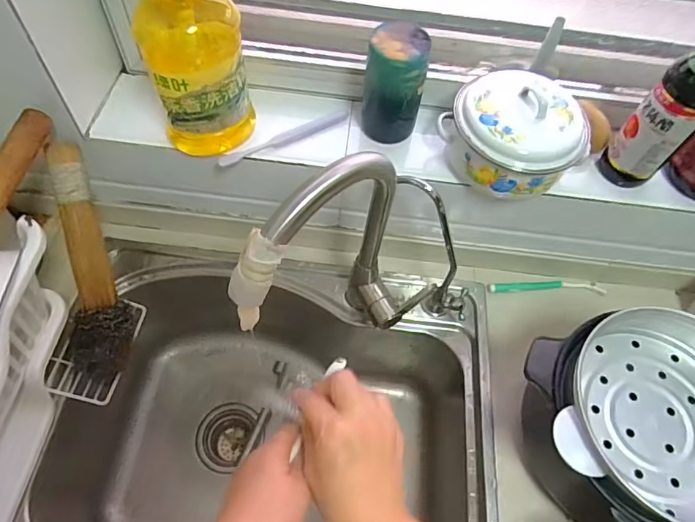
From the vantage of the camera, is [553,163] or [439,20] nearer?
[553,163]

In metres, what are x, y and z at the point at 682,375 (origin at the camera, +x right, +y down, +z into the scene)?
(0.404, 0.138, 0.577)

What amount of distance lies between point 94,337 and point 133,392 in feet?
0.738

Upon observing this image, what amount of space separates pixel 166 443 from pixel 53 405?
241mm

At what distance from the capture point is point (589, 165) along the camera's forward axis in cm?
66.6

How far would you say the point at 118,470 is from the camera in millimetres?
741

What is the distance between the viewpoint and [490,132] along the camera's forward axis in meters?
0.543

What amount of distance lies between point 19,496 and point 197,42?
0.545m

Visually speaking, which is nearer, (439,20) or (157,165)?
(439,20)

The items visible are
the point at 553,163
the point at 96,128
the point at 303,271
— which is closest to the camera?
the point at 553,163

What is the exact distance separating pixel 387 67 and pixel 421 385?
1.701ft

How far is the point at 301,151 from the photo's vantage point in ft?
2.067

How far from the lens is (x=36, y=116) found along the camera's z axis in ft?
1.810

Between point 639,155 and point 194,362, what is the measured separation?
2.446 feet

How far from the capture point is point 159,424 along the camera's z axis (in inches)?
31.51

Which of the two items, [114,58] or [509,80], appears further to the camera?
[114,58]

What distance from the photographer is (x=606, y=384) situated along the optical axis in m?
0.562

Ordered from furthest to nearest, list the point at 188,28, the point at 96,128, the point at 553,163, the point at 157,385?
1. the point at 157,385
2. the point at 96,128
3. the point at 553,163
4. the point at 188,28

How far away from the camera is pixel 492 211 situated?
0.831 m

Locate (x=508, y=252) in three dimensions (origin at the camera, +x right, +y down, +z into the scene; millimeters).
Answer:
(254, -14, 758)

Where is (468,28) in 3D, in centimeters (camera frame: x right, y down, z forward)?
(15.8, -30.2, 62.6)

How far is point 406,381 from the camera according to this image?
2.775ft

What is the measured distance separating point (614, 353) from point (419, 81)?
40.4 cm
